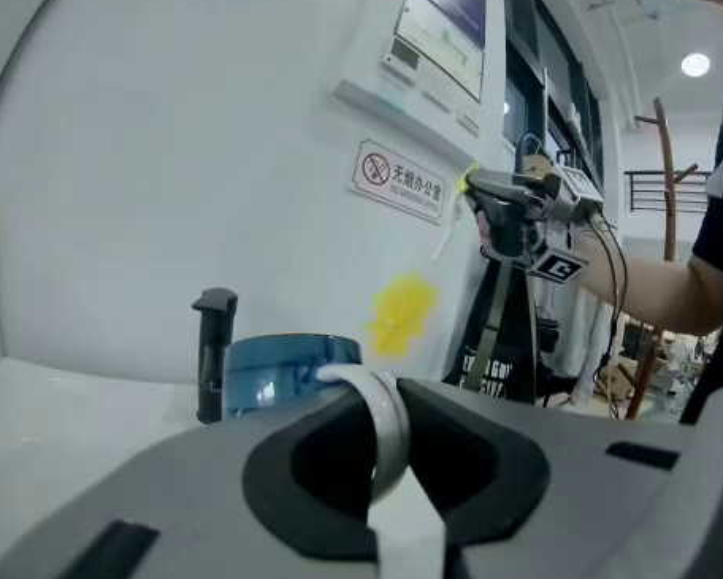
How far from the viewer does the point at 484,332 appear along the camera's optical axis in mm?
518

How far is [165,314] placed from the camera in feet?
1.04

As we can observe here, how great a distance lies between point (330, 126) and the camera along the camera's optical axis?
1.234ft

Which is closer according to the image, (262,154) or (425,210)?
(262,154)

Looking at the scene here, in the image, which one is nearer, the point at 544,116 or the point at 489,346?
the point at 489,346

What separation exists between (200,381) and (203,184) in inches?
10.81

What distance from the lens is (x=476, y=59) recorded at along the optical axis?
0.44m

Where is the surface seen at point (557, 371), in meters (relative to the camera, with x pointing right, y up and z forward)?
(0.838, -0.387, 0.839)

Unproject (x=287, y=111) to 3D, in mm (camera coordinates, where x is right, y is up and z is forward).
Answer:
(-132, 297, 335)

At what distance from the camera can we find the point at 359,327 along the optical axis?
490 millimetres

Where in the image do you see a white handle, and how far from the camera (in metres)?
(382,410), 0.093 metres

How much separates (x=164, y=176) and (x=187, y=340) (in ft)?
0.81

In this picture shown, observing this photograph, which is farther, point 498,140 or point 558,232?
point 498,140

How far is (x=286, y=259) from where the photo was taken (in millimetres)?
394

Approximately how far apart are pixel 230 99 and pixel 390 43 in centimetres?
32.7

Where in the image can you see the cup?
[275, 368]

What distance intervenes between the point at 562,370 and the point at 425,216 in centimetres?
94.0

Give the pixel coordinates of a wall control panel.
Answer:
(446, 15)

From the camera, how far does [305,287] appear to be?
420 mm

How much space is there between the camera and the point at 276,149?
0.34 metres
